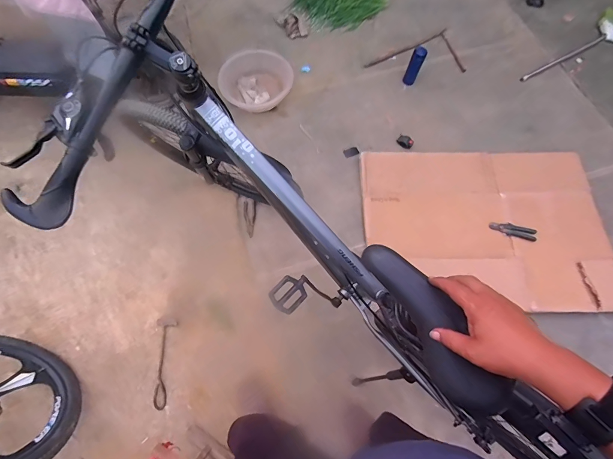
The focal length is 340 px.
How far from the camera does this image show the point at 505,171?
4.615 ft

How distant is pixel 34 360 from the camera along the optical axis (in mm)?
1139

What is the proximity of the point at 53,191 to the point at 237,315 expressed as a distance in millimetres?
868

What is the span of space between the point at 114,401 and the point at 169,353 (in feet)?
0.75

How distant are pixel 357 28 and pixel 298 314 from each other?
1466 mm

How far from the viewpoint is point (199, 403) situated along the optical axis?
3.812 ft

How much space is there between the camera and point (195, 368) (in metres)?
1.20

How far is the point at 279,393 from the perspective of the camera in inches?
44.14

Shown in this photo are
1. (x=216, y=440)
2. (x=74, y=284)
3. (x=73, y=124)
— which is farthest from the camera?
(x=74, y=284)

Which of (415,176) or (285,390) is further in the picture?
(415,176)

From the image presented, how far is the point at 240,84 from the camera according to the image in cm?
159.0

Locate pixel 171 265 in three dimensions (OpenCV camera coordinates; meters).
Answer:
(-0.534, 0.142, 1.357)

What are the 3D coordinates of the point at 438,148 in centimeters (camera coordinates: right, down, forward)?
(61.1, -37.7, 158.7)

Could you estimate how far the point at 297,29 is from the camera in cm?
172.8

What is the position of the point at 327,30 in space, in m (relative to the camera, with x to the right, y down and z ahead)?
(0.109, -1.019, 1.748)

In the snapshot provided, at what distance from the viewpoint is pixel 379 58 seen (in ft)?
5.56

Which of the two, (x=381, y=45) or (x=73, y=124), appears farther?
(x=381, y=45)

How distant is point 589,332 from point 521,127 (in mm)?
919

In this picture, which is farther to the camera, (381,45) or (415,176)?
(381,45)

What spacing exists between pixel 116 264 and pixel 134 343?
321mm

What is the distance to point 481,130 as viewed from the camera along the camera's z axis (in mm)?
1577

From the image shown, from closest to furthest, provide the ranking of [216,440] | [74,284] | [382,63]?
1. [216,440]
2. [74,284]
3. [382,63]

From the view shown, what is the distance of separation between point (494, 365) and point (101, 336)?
4.305 feet
